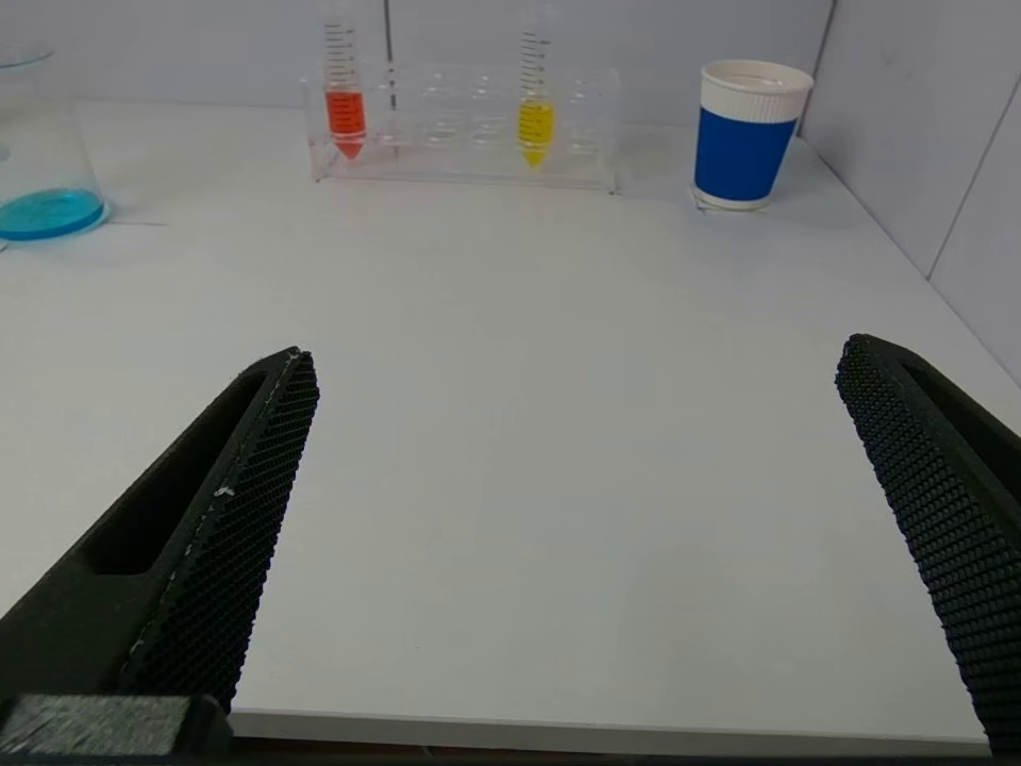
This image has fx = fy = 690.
What is the 3D position of the cup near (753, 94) relative to the camera, given as x, y, z in cm with axes x right, y forward, z up?

(15.3, 45.9, 19.8)

Tell me the coordinates of the test tube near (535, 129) in the camera's frame of reference, where the axes are x right, y forward, z up, in cm.

(0.8, 52.0, 19.7)

